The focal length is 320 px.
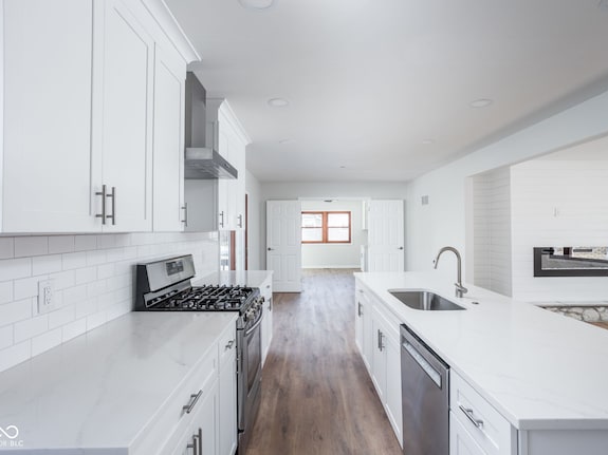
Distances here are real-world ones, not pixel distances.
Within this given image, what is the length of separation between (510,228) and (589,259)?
1.35m

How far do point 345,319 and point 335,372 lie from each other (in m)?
1.83

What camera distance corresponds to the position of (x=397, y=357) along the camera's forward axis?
78.7 inches

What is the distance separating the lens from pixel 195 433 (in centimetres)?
120

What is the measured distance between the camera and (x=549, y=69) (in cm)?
211

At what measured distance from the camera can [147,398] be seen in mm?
921

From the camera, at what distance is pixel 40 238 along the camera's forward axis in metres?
1.27

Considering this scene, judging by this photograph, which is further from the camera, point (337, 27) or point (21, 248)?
point (337, 27)

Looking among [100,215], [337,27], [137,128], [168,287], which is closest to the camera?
[100,215]

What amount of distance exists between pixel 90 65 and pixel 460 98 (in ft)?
8.45

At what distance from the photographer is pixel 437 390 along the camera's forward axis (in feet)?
4.45

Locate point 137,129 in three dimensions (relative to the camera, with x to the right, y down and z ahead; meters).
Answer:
(-0.71, -0.42, 1.41)

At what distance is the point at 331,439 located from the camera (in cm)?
212

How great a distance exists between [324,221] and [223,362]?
9610 millimetres

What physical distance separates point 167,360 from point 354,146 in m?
3.62

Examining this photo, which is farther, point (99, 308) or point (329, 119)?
point (329, 119)

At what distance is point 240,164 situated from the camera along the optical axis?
3.58 m

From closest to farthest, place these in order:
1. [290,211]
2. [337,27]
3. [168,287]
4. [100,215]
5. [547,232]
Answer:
[100,215], [337,27], [168,287], [547,232], [290,211]

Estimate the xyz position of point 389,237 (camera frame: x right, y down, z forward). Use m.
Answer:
(2.00, 0.22, 7.45)

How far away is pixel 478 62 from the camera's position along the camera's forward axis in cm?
204

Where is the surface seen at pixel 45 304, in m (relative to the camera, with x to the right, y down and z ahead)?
(-1.00, 0.30, 1.29)

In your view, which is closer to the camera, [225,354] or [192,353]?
[192,353]

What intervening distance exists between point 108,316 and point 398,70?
227 cm
